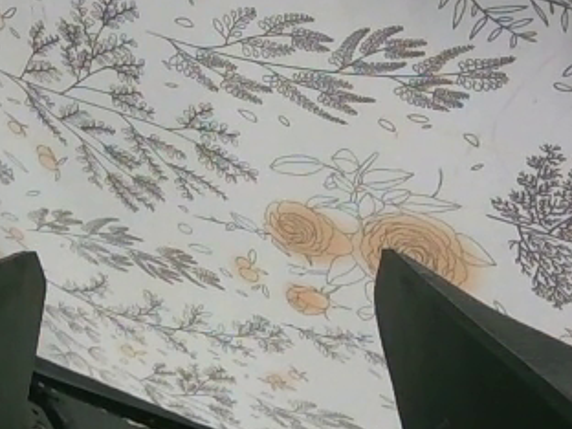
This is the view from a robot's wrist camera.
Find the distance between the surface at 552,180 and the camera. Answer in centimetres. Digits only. 20.7
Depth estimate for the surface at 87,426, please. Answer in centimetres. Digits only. 49.2
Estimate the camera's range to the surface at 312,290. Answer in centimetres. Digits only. 28.8
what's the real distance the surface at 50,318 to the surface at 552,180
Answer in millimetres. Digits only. 302
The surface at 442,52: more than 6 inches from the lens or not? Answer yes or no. Yes
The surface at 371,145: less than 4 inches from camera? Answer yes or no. No
